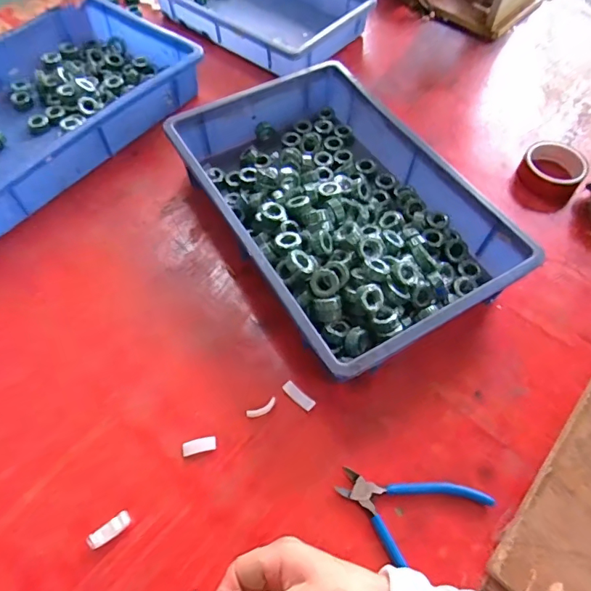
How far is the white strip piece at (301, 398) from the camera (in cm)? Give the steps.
Edge pixels: (284, 384), (312, 408)
Actual size ≈ 4.2 cm
Size in the image = √((312 - 284)² + (408 - 384)²) = 37 px
Focal length ≈ 450 px
Depth = focal length · actual size / size in the image = 450 · 4.2 / 37 = 51.1 cm
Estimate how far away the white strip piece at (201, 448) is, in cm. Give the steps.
Edge pixels: (181, 450), (216, 441)
Actual size ≈ 3.8 cm
Size in the image = √((216 - 181)² + (450 - 441)²) = 36 px
Depth = focal length · actual size / size in the image = 450 · 3.8 / 36 = 47.5 cm
